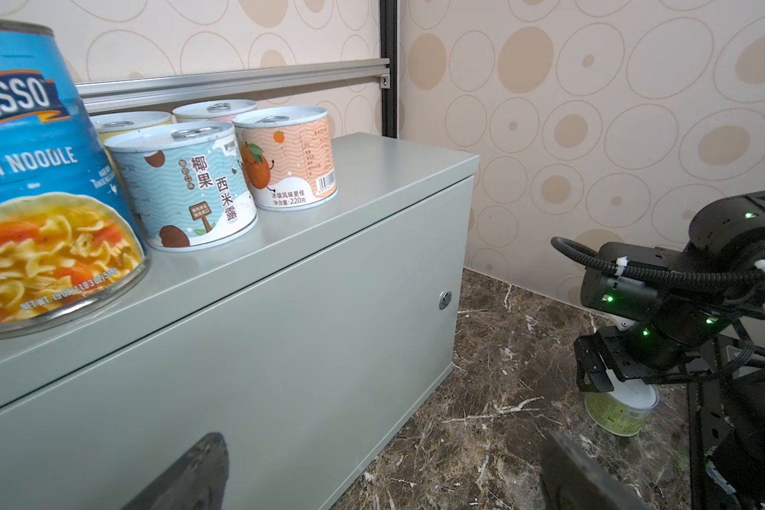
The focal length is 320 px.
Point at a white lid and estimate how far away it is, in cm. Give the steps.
Location: (279, 117)
Opposite edges: (232, 120), (327, 113)
Span in the image = sqrt((327 - 232)**2 + (120 - 113)**2) = 95 px
Physical span ~ 7.3 cm
Distance from the camera = focal length * physical span / span in the image = 320 * 7.3 / 95 = 24.6 cm
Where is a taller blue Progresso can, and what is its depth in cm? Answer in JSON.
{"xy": [39, 251], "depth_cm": 13.7}
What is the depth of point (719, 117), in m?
0.505
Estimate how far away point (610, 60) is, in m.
0.556
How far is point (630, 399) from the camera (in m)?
0.431
